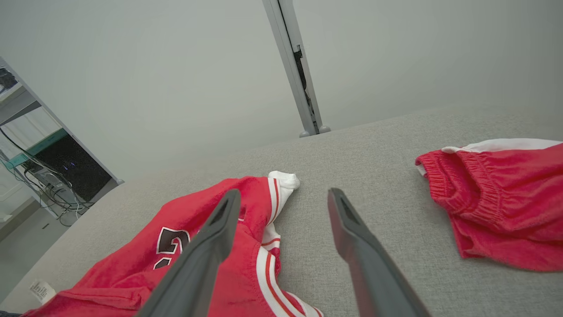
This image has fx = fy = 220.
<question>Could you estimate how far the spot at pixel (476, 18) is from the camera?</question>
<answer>Roughly 498 millimeters.</answer>
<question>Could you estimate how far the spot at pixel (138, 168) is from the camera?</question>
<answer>Roughly 996 millimeters.</answer>
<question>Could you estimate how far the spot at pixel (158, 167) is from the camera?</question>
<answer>Roughly 968 millimeters.</answer>
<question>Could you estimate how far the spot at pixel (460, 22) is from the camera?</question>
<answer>Roughly 509 millimeters.</answer>
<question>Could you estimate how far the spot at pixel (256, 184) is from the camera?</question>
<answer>Roughly 284 millimeters.</answer>
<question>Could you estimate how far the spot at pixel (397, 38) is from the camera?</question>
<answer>Roughly 558 millimeters.</answer>
